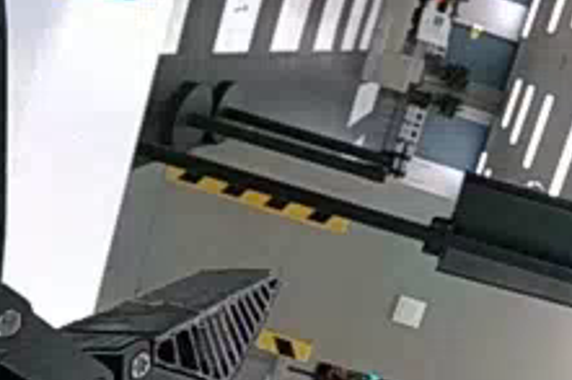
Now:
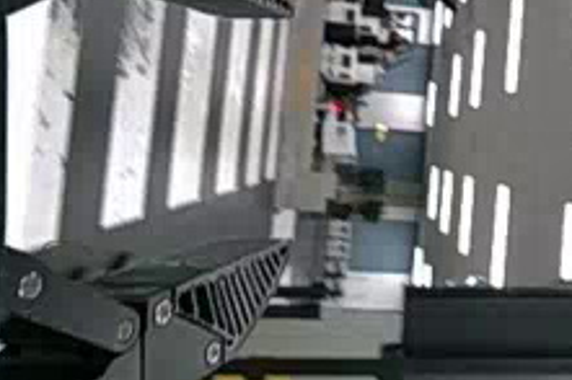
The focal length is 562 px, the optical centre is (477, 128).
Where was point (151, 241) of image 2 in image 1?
[249, 76]
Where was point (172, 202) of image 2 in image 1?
[273, 48]
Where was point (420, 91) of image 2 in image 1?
[524, 0]
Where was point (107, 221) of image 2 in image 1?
[217, 48]
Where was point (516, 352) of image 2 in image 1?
[555, 258]
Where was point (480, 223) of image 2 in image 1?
[549, 143]
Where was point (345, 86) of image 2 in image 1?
out of view
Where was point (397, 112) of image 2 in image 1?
[496, 16]
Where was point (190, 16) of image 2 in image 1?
out of view
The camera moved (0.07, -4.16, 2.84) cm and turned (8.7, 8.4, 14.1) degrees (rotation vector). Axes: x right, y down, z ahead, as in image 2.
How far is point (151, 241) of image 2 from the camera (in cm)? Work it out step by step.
Match in image 1: (249, 76)
Lens distortion: small
Corrected for the turn = (249, 76) rotated by (-8.7, -8.4, -14.1) degrees = (150, 233)
Disparity in y = 233 − 241 = -8 px, too small to triangulate
Depth by eye ≈ 265.5 cm
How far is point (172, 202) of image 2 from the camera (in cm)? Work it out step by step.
Match in image 1: (273, 48)
Lens distortion: small
Corrected for the turn = (273, 48) rotated by (-8.7, -8.4, -14.1) degrees = (171, 197)
Disparity in y = 197 − 202 = -5 px, too small to triangulate
Depth by eye ≈ 290.9 cm
